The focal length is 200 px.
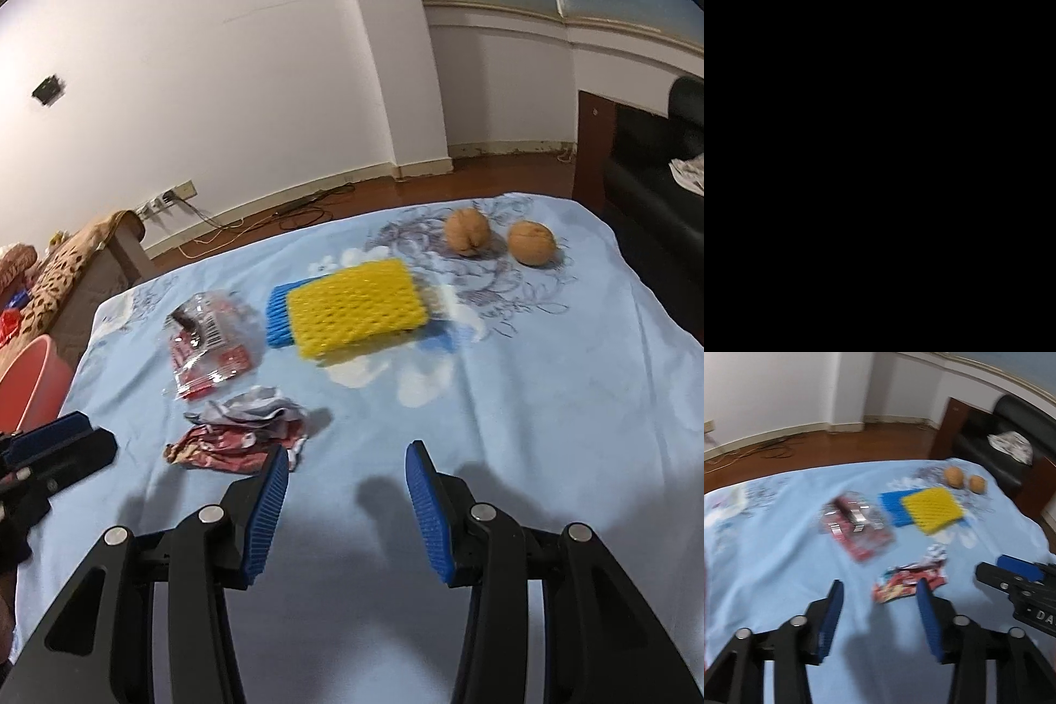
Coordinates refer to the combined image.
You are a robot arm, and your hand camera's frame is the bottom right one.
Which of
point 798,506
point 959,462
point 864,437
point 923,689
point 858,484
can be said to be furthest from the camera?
point 864,437

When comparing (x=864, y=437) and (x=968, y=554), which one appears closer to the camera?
(x=968, y=554)

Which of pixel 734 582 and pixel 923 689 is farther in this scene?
pixel 734 582

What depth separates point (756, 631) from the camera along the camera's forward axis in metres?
0.128

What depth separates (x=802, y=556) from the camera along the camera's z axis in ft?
0.625

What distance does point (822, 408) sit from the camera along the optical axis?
54.28 inches

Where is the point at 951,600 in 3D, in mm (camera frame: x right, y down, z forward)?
(76, 77, 188)

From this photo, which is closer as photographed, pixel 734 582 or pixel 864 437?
pixel 734 582

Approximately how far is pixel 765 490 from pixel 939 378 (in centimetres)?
240.8

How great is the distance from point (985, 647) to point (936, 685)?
0.394 ft

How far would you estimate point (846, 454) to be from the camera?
1.330m

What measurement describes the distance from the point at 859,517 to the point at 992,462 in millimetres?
1059

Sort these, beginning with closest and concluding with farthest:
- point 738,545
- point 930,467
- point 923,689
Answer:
point 923,689, point 738,545, point 930,467

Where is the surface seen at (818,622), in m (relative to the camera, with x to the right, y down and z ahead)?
(-0.027, 0.041, 0.076)

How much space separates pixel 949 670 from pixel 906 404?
2294 millimetres

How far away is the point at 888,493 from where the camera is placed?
26.4 cm

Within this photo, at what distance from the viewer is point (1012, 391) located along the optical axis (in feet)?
3.672

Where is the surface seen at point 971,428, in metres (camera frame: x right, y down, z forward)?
(0.617, -0.677, 1.100)

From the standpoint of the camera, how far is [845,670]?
128mm

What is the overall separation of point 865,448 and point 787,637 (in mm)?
1543

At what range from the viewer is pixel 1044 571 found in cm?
14.8

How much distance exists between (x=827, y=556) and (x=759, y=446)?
5.009 feet

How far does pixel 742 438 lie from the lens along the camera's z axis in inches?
45.41
